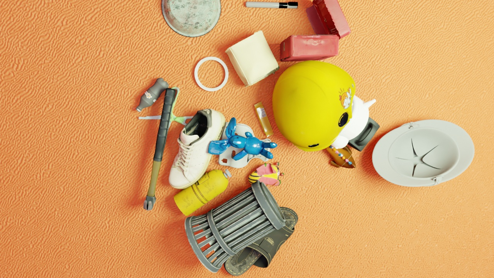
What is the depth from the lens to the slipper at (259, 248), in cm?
102.7
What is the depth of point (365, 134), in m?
0.943
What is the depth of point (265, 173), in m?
0.992
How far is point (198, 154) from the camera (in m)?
0.896
